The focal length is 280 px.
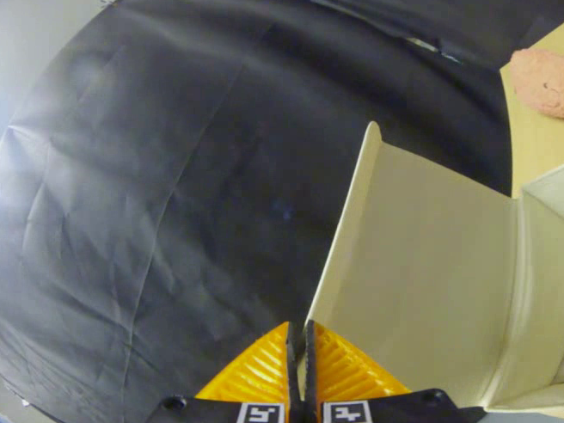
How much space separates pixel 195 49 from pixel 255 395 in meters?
0.79

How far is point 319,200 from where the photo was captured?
21.49 inches

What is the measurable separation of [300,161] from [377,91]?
0.29m

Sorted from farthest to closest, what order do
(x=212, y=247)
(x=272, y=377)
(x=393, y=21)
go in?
1. (x=393, y=21)
2. (x=212, y=247)
3. (x=272, y=377)

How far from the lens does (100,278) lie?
49.3 centimetres

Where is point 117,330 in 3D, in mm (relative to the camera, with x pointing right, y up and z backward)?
(-353, -283, -471)

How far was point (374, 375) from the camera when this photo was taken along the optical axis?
8.5 centimetres

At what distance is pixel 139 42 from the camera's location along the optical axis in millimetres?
601

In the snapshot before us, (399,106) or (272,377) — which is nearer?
(272,377)

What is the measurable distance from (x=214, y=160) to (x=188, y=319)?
361 millimetres

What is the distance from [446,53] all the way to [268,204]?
2.417 ft

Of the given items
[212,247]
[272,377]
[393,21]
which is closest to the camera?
[272,377]

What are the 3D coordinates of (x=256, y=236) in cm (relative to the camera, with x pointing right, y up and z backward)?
(-4.8, -5.3, -52.6)

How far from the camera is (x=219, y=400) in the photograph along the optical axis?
0.07 meters

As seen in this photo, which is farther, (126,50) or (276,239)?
(126,50)

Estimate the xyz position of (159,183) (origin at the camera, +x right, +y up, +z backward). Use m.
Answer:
(-0.249, 0.065, -0.534)

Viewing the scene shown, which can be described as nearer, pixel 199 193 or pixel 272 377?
pixel 272 377

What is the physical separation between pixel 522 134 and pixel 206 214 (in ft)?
2.25

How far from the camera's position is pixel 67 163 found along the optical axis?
534mm

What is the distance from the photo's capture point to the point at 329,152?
1.850 ft

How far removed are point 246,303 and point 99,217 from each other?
0.37 metres

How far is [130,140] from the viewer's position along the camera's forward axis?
548 millimetres

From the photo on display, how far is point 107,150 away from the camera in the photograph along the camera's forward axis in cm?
54.3
